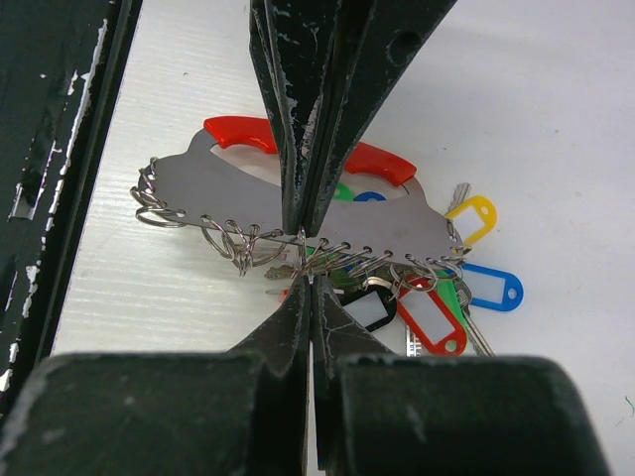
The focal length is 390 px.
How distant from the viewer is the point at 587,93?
0.851 feet

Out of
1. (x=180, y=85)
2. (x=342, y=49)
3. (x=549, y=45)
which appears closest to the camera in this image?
(x=342, y=49)

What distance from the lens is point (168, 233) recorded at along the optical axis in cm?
20.0

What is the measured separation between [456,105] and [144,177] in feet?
0.620

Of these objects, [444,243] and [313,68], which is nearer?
[313,68]

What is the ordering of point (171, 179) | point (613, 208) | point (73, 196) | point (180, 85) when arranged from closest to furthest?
point (171, 179) → point (73, 196) → point (180, 85) → point (613, 208)

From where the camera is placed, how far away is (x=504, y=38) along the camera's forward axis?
0.853 feet

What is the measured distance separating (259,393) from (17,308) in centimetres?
20.0

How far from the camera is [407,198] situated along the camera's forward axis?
19.5cm

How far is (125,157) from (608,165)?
295 millimetres

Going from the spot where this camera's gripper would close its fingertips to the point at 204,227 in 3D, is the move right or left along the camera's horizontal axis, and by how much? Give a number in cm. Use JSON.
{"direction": "left", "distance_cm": 4.3}

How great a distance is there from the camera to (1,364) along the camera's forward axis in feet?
0.574

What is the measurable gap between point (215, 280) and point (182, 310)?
0.073 ft

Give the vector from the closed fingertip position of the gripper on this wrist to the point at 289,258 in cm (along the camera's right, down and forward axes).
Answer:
(-1.2, -0.7, 4.5)

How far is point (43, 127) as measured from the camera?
201 mm

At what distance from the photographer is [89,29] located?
217 mm

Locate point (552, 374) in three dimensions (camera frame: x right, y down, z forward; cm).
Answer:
(2.0, 1.2, 3.3)

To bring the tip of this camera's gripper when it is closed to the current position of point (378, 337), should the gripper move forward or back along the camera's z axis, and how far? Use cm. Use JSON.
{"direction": "forward", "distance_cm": 5.3}

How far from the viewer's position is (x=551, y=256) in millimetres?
228

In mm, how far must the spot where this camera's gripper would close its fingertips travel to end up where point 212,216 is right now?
49

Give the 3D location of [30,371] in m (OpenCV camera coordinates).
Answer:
(-0.134, 0.062, 0.179)

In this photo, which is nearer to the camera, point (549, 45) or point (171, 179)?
point (171, 179)

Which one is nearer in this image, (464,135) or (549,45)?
(464,135)

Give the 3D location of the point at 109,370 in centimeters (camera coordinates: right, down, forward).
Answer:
(-1.8, 1.1, 3.3)

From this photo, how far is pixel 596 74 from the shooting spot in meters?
0.264

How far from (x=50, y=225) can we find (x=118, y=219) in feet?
0.105

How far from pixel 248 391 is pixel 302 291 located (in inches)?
3.56
